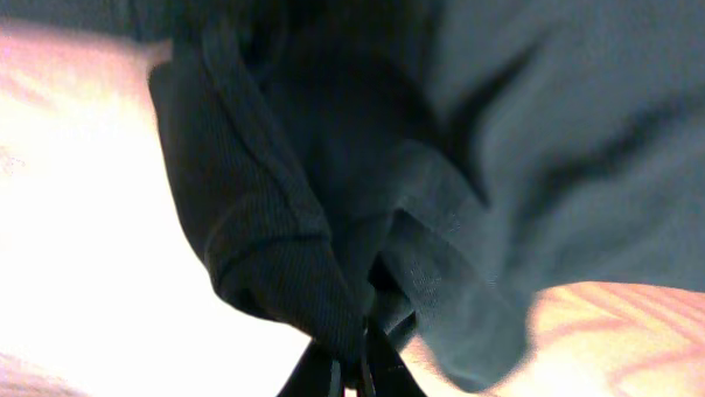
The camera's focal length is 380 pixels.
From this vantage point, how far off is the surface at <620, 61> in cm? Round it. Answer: 22 cm from the camera.
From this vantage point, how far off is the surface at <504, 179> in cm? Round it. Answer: 21 cm from the camera.
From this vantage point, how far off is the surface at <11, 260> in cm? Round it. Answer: 14 cm from the camera.
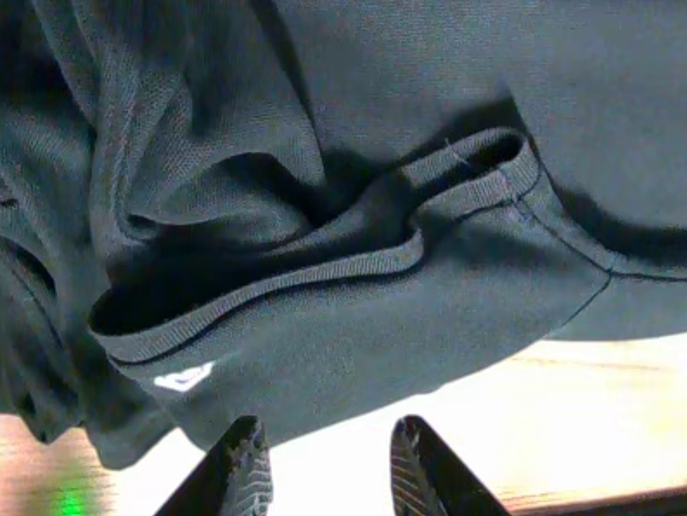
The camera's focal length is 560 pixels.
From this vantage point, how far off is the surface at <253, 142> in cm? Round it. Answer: 15 cm from the camera.
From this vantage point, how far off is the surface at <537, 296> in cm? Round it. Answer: 20 cm from the camera.
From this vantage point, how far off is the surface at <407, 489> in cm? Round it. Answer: 8 cm from the camera.
